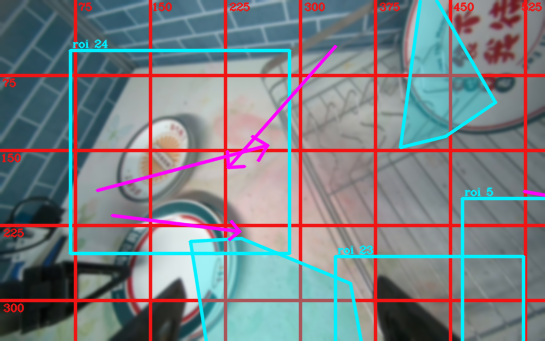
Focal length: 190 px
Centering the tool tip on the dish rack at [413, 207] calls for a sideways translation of 20 centimeters right.
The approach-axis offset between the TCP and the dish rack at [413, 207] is 16 centimeters.
